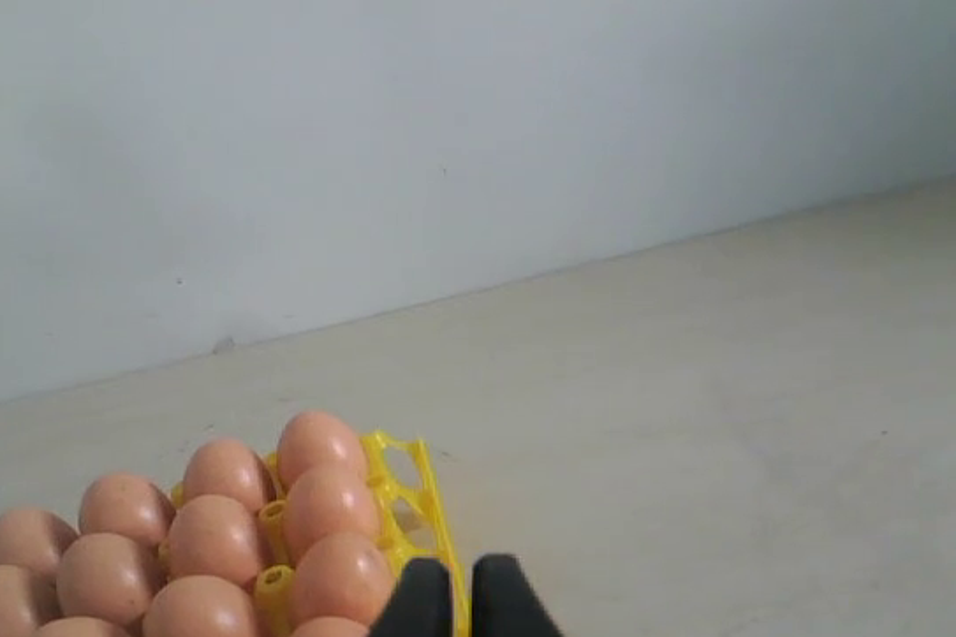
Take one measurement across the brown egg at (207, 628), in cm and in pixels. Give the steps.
Real span ≈ 4.4 cm
Opposite edges: (143, 624), (259, 632)
Apparent span = √((259 − 143)² + (632 − 624)²) = 116 px
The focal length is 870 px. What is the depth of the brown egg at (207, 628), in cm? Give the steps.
Depth = focal length × real span ÷ apparent span = 870 × 4.4 ÷ 116 = 33.0 cm
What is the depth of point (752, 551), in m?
0.380
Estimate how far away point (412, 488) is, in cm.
47.4
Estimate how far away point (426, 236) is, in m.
0.656
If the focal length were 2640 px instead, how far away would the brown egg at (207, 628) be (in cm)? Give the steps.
Depth = focal length × real span ÷ apparent span = 2640 × 4.4 ÷ 116 = 100.1 cm
